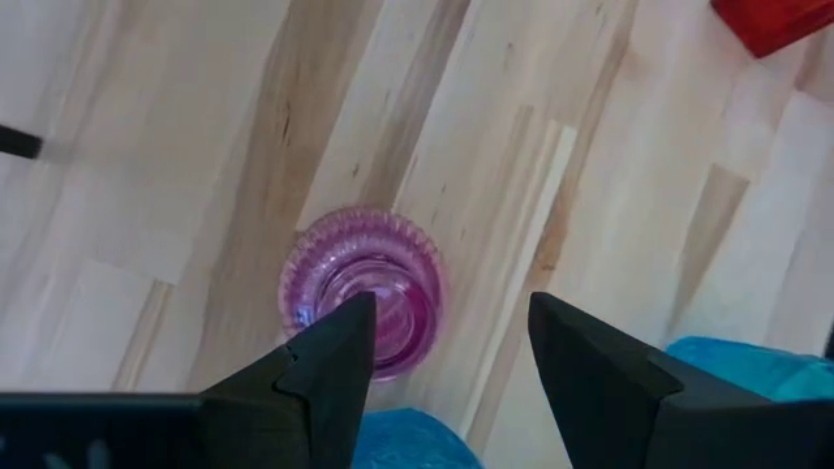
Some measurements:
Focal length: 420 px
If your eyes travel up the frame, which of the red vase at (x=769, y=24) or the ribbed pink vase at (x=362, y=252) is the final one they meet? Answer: The red vase.
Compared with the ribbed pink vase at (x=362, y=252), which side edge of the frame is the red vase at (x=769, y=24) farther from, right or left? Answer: Left.
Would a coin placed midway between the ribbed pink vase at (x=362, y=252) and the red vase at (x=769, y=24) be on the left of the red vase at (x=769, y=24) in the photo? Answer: Yes.
